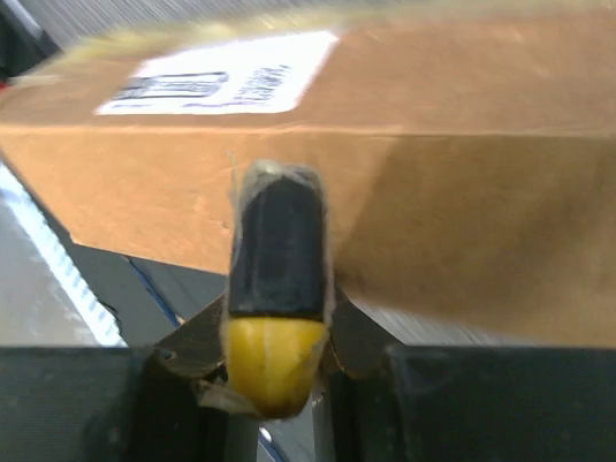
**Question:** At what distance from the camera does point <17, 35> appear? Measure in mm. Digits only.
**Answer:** 315

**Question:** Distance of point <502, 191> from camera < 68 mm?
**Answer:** No

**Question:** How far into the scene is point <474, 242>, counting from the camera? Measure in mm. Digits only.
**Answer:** 107

